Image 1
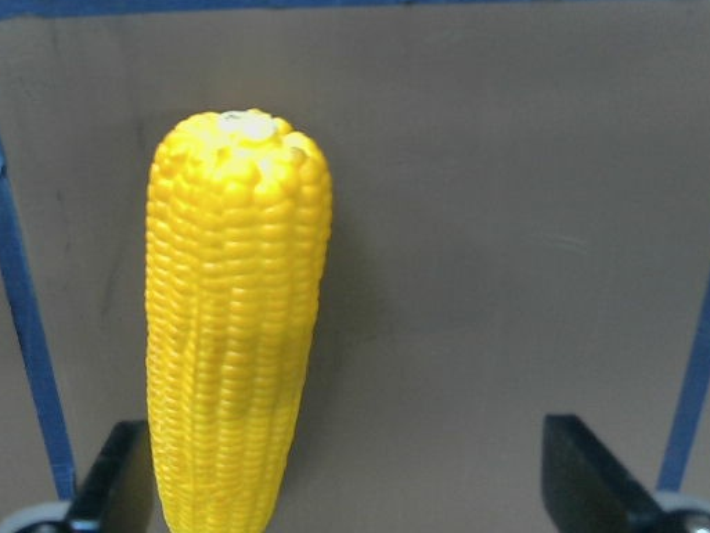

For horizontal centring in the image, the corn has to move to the right.
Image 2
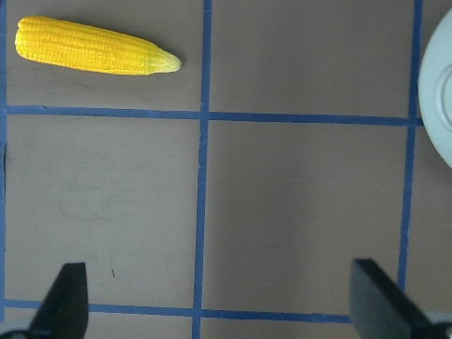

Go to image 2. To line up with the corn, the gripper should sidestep left.
